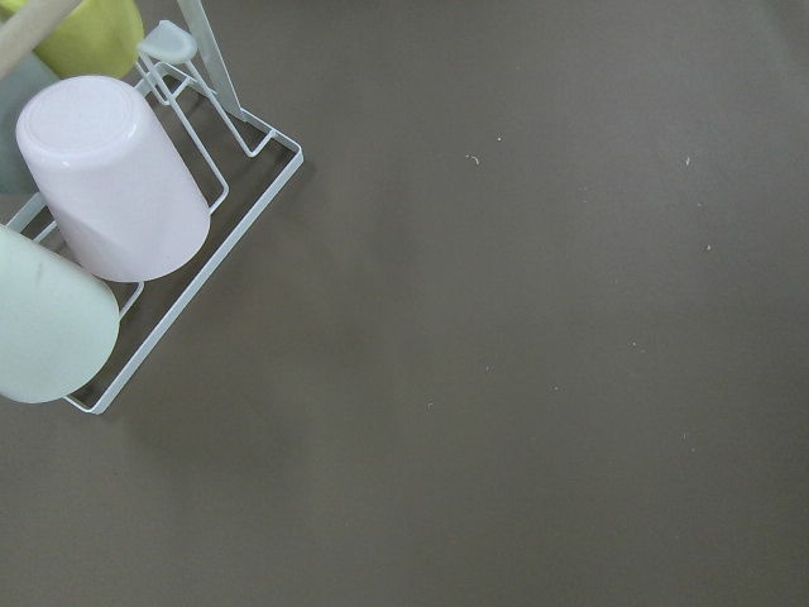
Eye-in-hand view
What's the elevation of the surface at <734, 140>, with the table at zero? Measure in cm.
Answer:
Relative to the table, the height of the surface at <734, 140> is 0.0 cm.
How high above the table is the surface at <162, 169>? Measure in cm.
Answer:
The surface at <162, 169> is 13.5 cm above the table.
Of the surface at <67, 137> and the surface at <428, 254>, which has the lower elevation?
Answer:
Of the surface at <67, 137> and the surface at <428, 254>, the surface at <428, 254> is lower.
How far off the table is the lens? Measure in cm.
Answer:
The camera is 39.2 cm above the table.
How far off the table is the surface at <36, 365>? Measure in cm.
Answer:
Measured up from the table, the surface at <36, 365> is at 11.1 cm.
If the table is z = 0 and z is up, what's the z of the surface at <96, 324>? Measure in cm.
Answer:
Measured up from the table, the surface at <96, 324> is at 9.9 cm.
